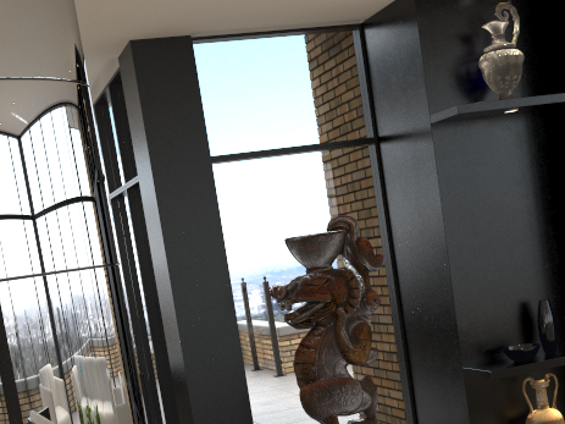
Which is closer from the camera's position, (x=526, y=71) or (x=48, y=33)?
(x=48, y=33)

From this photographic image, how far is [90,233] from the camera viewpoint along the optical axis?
355 centimetres

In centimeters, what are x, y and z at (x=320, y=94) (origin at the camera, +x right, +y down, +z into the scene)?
(24, -71, 684)

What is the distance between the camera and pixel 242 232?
6639 mm

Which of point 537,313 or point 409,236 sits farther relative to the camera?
point 409,236

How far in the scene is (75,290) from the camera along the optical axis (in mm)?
3452

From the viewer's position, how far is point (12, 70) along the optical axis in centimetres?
342

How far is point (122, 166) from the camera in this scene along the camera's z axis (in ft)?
25.2

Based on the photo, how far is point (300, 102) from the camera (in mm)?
6803

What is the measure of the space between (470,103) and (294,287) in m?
1.42

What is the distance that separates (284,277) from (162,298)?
76 cm

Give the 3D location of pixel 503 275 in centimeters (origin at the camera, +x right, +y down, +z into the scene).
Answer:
(127, 36, 616)

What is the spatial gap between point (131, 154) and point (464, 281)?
8.74 feet

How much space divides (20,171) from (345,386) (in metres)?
3.09

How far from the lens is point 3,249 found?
10.9 ft

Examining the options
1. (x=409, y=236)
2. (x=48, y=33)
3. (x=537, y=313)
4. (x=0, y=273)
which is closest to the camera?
(x=0, y=273)

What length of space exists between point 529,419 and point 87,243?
3.33 metres

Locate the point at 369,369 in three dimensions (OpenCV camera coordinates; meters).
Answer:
(0.55, 1.00, 6.80)

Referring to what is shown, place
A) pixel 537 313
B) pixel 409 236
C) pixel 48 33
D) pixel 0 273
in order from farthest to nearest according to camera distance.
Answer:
pixel 409 236 → pixel 537 313 → pixel 48 33 → pixel 0 273

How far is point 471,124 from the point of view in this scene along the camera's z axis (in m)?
6.16

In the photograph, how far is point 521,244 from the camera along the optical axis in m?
6.21

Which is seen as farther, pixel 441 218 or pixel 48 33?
pixel 441 218

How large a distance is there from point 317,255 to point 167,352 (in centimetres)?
180
